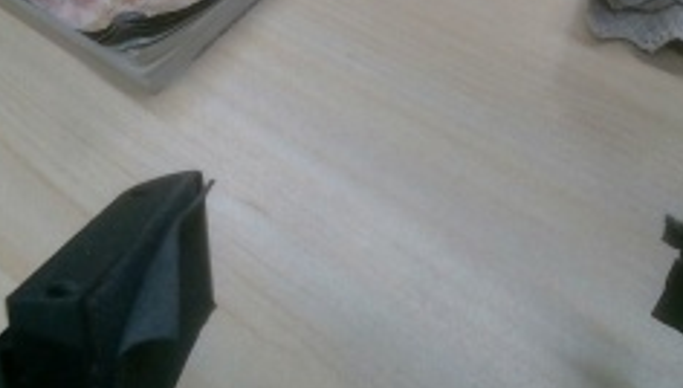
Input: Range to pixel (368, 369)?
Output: Looks like 4.9in.
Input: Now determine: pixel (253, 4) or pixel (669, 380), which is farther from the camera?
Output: Pixel (253, 4) is further away.
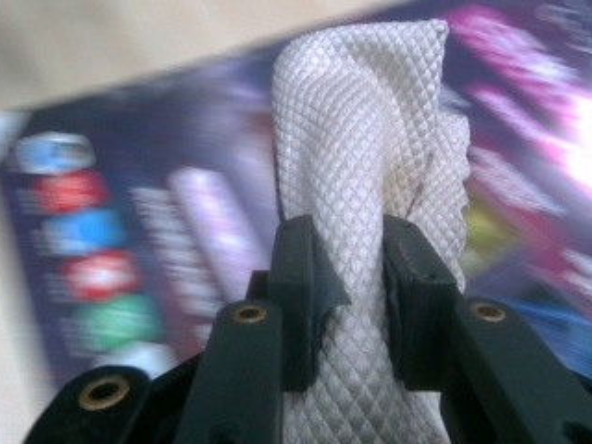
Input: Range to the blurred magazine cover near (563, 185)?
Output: Looks like 5.3in.
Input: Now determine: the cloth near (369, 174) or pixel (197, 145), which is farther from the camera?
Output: Pixel (197, 145) is further away.
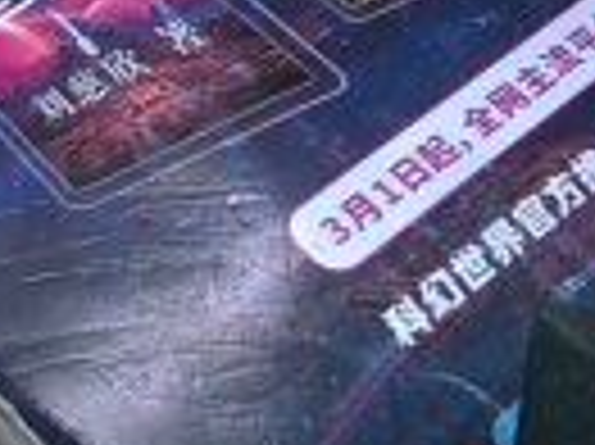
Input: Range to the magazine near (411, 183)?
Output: Looks like 5.0in.
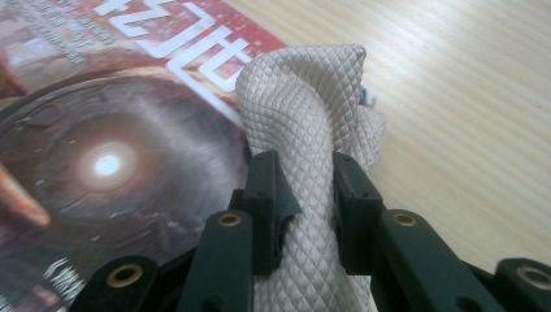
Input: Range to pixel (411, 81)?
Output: Looks like 6.2in.
